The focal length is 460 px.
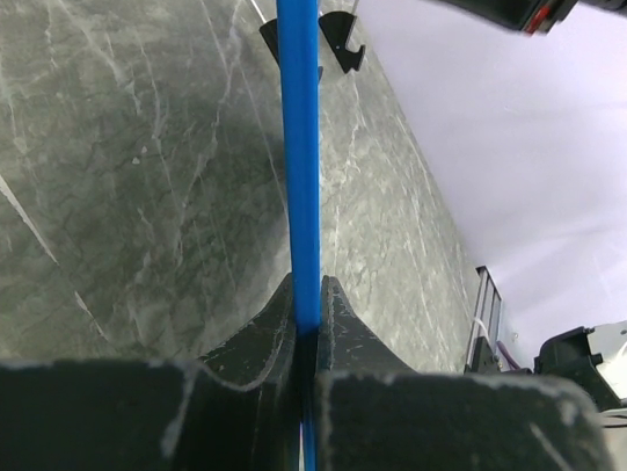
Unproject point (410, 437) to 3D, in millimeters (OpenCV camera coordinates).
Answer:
(7, 14, 31)

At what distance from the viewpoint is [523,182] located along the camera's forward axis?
709 millimetres

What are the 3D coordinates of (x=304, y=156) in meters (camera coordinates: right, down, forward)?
(-0.002, -0.014, 0.081)

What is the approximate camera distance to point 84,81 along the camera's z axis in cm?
23.9

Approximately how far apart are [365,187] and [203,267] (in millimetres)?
264

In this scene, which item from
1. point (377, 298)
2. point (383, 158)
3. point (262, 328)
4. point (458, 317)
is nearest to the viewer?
point (262, 328)

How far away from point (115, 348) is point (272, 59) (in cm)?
30.0

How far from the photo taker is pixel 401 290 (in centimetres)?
47.6

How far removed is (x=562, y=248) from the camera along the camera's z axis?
28.75 inches

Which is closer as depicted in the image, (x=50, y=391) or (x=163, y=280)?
(x=50, y=391)

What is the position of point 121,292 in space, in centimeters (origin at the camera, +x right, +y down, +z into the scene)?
(-9.1, 2.7, 21.8)

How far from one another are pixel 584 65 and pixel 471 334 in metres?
0.411

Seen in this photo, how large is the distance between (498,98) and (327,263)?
0.463 metres

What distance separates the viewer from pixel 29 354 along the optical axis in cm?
17.8

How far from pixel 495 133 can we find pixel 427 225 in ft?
0.690

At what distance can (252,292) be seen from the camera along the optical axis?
290mm

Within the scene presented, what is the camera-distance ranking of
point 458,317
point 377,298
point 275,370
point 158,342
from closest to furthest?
point 275,370 < point 158,342 < point 377,298 < point 458,317

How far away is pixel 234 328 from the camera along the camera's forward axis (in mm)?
268

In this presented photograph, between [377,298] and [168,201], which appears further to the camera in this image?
[377,298]

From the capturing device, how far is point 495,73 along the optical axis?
25.98 inches

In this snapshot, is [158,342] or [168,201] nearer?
[158,342]

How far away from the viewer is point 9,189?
0.192 m

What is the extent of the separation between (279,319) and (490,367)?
58.5 cm
